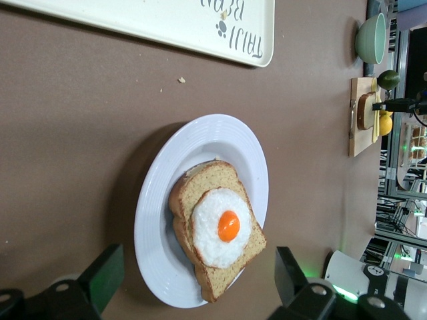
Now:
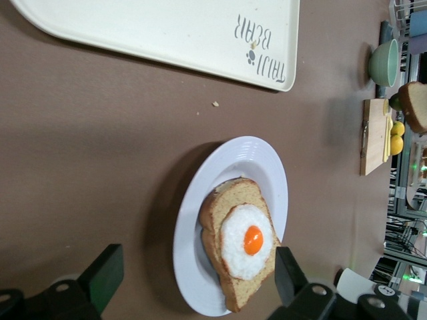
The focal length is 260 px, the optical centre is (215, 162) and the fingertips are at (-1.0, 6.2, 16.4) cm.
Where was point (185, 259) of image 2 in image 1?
[151, 249]
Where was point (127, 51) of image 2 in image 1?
[65, 16]
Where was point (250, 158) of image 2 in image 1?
[223, 138]
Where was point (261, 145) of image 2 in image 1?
[234, 123]
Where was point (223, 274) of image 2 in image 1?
[196, 263]
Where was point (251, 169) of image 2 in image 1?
[225, 151]
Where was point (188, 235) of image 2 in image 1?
[152, 222]
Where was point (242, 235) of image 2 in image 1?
[216, 221]
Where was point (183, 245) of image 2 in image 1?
[146, 233]
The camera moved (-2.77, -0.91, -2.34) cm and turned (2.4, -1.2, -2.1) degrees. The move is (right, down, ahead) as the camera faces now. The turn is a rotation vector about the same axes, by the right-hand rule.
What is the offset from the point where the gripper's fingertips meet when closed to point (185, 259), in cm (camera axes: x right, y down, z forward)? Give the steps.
Same point in image 1: (151, 249)
Lens distortion: small
Without the rotation = (151, 249) rotated by (-2.4, 1.2, 2.1) degrees = (152, 258)
Disparity in x = 152 − 185 = -33 px
Pixels from centre = 152 − 215 = -63 px
Depth = (focal length × move right − pixels from centre × move ahead) / disparity = (260 × (-2.77) − (-63) × (-2.34)) / (-33) = (-720.2 − 147.42) / (-33) = -867.62 / (-33) = 26.3 cm
Right of the camera = (x − centre x) × depth / focal length = (185 − 215) × 26.3 / 260 = -3.0 cm
Down from the camera = (y − centre y) × depth / focal length = (259 − 162) × 26.3 / 260 = 9.8 cm
From the fingertips = (right, down, depth) − fingertips = (-3.0, 9.8, 26.3) − (-1.0, 6.2, 16.4) = (-2.0, 3.6, 9.9) cm
Between the fingers? no
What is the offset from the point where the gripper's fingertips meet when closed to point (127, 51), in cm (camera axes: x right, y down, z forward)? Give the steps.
Same point in image 1: (65, 16)
Lens distortion: small
Without the rotation = (65, 16) rotated by (-2.4, 1.2, 2.1) degrees = (80, 26)
Disparity in x = 80 − 127 = -47 px
Pixels from centre = 80 − 215 = -135 px
Depth = (focal length × move right − pixels from centre × move ahead) / disparity = (260 × (-2.77) − (-135) × (-2.34)) / (-47) = (-720.2 − 315.9) / (-47) = -1036.1 / (-47) = 22.0 cm
Right of the camera ≈ -7.6 cm
Down from the camera ≈ -9.6 cm
From the fingertips = (right, down, depth) − fingertips = (-7.6, -9.6, 22.0) − (-1.0, 6.2, 16.4) = (-6.6, -15.8, 5.6) cm
Between the fingers? no
